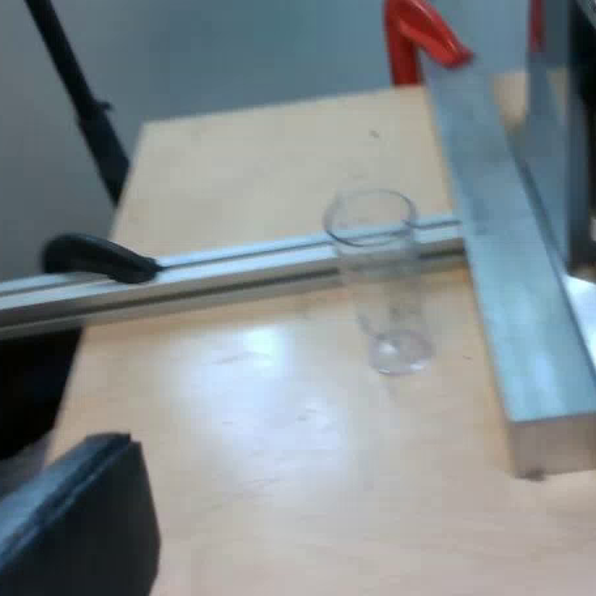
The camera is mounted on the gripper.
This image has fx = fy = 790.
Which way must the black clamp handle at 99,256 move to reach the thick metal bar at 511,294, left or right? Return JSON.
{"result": "right"}
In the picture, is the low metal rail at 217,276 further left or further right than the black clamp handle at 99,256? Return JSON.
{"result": "right"}
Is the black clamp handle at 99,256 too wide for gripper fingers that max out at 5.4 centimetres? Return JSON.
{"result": false}
